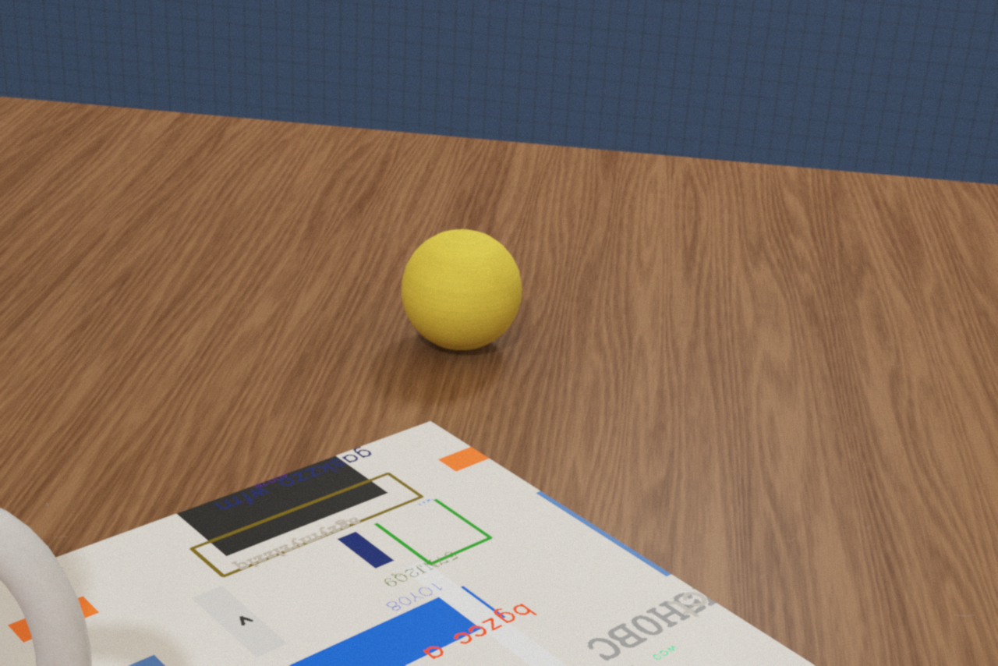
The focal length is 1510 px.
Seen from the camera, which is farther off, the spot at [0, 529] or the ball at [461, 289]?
ball at [461, 289]
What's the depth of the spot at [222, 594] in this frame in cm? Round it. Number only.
37
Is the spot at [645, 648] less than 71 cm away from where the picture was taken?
yes
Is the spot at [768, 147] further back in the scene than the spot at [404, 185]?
yes
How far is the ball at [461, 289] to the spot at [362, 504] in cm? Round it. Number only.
12
